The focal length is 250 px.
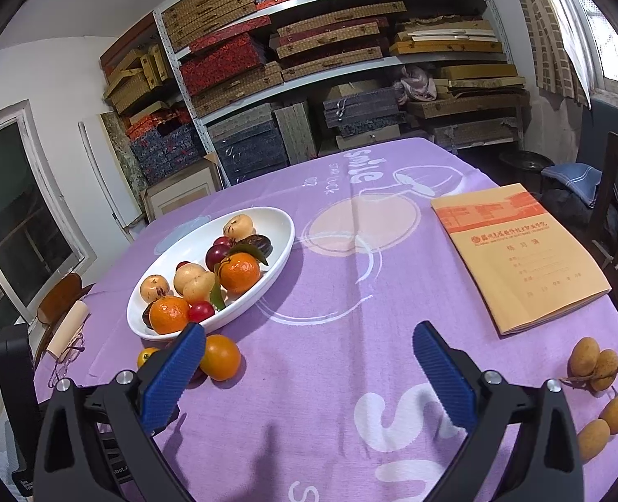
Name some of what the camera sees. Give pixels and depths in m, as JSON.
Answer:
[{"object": "plate", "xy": [271, 226], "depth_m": 0.353}, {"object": "orange notebook", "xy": [523, 258], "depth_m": 0.179}]

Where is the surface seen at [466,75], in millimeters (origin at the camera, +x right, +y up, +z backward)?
(804, 902, -874)

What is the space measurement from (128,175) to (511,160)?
2.390 m

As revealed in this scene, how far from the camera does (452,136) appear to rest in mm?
1059

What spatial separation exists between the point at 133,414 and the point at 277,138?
142.8 cm

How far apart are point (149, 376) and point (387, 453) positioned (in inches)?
5.33

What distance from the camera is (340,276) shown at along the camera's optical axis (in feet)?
0.850

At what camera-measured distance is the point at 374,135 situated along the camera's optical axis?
1.212 meters

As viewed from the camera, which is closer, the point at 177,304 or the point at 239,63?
the point at 177,304

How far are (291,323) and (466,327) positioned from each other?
0.152 metres

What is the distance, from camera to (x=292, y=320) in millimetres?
228

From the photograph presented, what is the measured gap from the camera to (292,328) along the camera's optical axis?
22.1 cm

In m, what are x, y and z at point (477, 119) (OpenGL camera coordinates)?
(0.908, 0.713, -1.009)

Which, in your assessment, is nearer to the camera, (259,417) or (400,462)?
(400,462)

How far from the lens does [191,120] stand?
1298mm

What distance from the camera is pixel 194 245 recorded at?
397 mm

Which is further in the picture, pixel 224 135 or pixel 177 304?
pixel 224 135

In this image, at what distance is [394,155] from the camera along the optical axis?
20.81 inches
